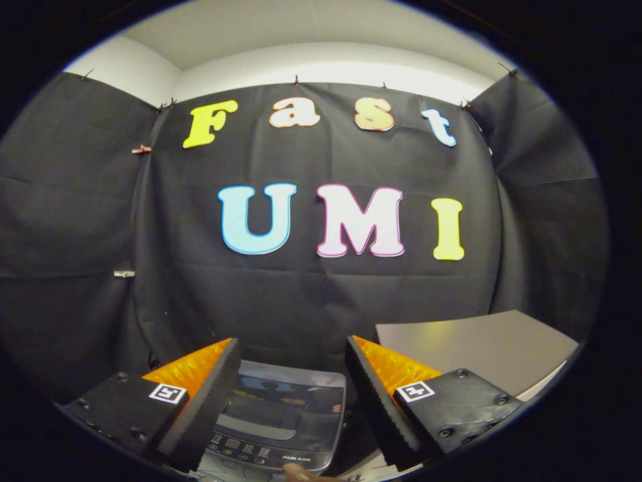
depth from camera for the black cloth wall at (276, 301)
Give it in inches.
31.5

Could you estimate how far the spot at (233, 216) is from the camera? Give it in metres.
0.830

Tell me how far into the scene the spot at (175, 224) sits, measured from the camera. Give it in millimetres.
817

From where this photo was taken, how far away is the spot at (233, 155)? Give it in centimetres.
86.6

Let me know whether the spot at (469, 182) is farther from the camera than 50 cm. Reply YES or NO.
YES

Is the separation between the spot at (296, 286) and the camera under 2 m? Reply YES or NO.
YES

